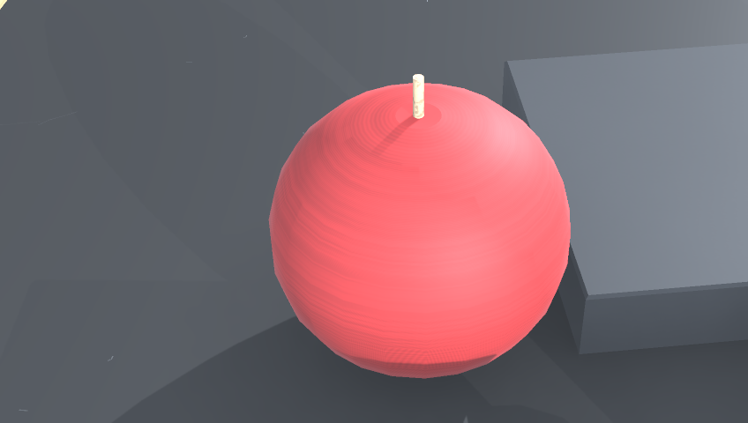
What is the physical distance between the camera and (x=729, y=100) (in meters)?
0.342

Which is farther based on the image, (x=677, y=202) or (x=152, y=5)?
(x=152, y=5)

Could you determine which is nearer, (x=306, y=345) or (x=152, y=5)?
(x=306, y=345)

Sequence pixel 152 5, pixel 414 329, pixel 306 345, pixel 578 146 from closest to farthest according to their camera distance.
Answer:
pixel 414 329 → pixel 306 345 → pixel 578 146 → pixel 152 5

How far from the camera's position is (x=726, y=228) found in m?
0.296

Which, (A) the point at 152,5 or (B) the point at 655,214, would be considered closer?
(B) the point at 655,214

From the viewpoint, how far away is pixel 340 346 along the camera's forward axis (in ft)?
0.866

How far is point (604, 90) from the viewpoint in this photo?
349mm

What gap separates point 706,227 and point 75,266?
0.174m

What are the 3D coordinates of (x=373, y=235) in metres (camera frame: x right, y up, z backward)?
(0.000, -0.005, -0.245)

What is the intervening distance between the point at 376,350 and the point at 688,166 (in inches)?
4.50

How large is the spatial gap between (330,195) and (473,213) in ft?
0.104

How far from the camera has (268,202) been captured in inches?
13.54

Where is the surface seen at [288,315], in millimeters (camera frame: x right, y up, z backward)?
(-23, -28, -306)

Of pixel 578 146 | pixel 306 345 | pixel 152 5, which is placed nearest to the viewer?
pixel 306 345

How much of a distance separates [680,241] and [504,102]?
0.094 meters

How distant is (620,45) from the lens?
0.408 metres

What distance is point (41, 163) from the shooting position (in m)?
0.363

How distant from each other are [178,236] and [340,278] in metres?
0.097

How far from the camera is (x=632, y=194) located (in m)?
0.309

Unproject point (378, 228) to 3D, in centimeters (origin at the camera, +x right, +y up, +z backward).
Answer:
(0.1, -0.4, -24.5)

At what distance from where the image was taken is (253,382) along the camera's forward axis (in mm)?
287
